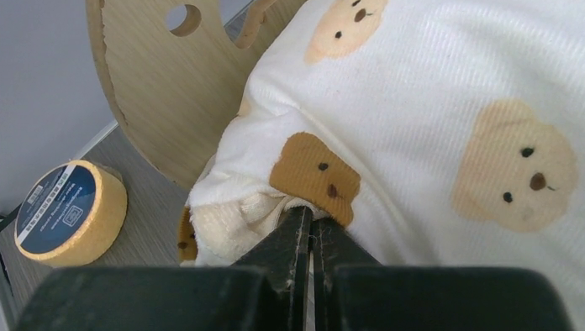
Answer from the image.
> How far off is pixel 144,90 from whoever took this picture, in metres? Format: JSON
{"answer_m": 0.177}
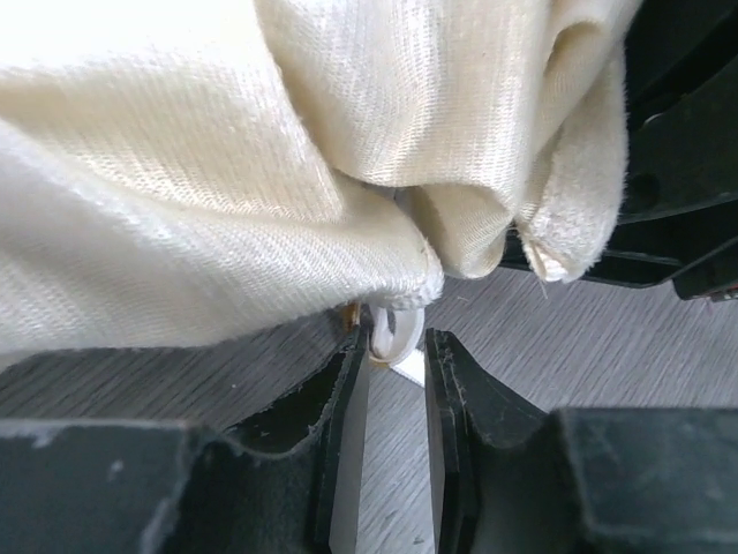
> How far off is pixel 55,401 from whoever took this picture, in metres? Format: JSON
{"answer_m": 0.164}
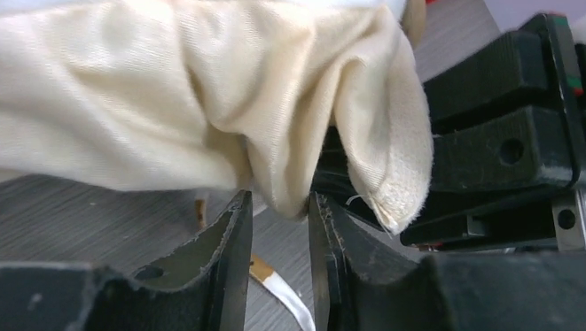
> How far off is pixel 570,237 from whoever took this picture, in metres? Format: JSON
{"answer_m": 0.114}
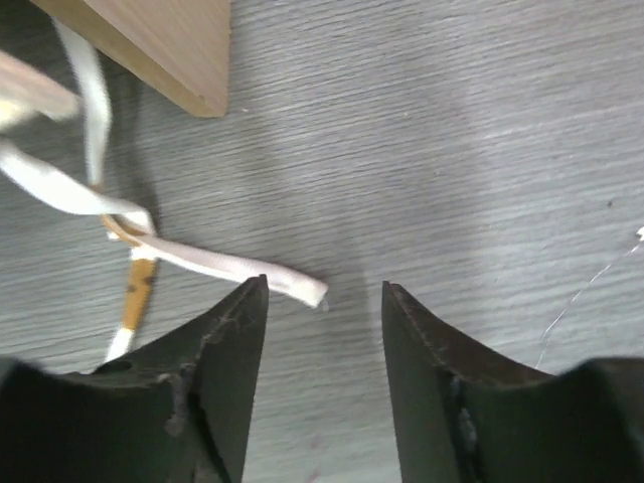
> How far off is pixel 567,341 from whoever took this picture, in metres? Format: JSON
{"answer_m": 0.178}
